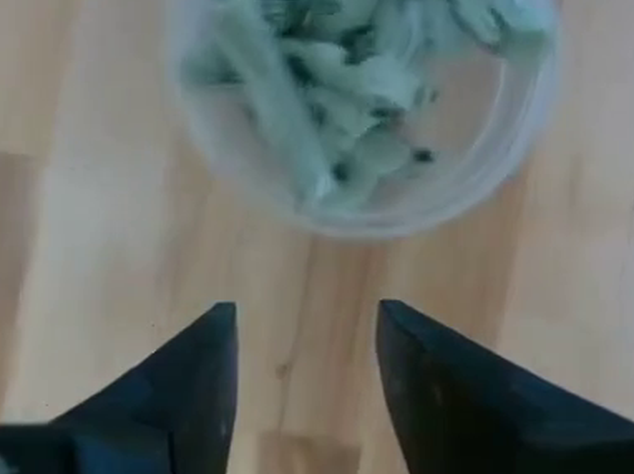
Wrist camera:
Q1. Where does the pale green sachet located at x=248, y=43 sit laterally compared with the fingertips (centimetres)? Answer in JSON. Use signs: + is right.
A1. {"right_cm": -1.4}

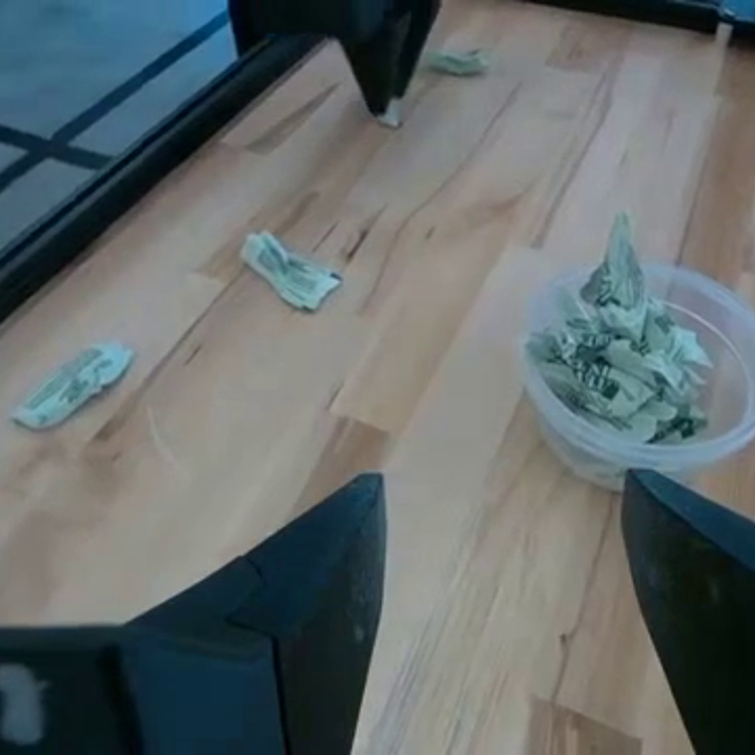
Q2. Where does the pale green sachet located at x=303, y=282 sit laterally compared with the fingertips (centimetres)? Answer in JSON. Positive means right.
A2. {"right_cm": -9.1}

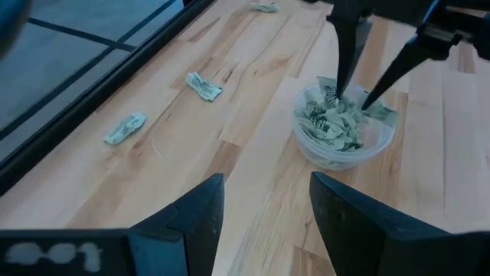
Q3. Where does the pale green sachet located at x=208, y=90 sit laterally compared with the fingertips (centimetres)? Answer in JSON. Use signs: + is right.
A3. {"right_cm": -6.7}

